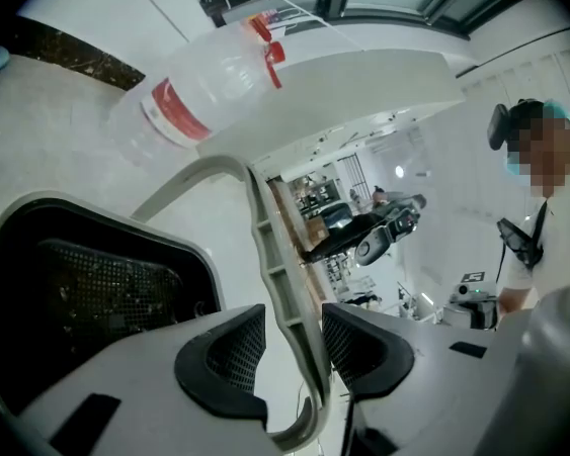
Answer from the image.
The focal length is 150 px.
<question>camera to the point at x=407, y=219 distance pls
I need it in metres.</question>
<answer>1.288 metres</answer>
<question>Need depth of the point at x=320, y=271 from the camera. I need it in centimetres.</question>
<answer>202.4 centimetres</answer>
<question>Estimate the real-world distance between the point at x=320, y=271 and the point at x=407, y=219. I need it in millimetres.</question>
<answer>1253 millimetres</answer>
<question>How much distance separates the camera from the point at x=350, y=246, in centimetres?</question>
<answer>142.2 centimetres</answer>
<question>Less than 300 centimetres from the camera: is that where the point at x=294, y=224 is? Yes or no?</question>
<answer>yes</answer>
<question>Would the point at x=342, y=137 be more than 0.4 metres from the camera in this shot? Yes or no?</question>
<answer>yes</answer>
